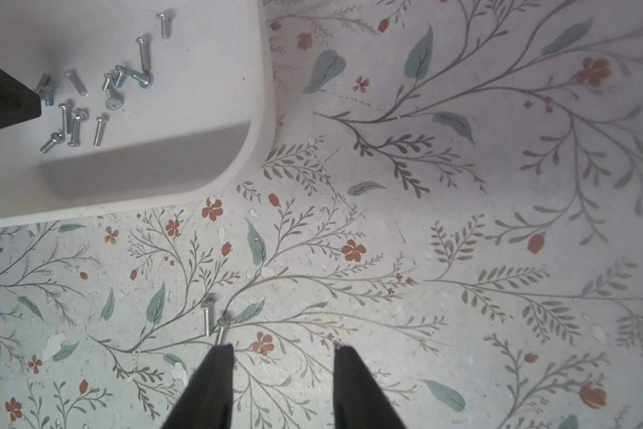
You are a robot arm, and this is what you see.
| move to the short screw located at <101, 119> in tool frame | Left: 15.0 centimeters / up: 2.1 centimeters / forward: 18.8 centimeters |
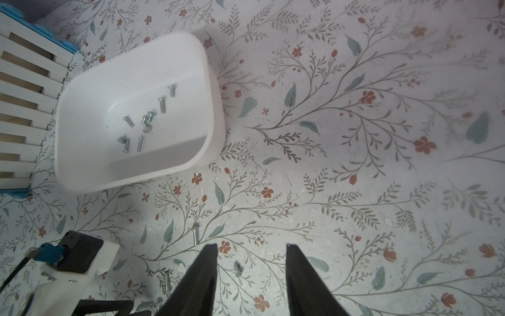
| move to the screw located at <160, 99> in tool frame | Left: 14.6 centimeters / up: 3.5 centimeters / forward: 22.6 centimeters |
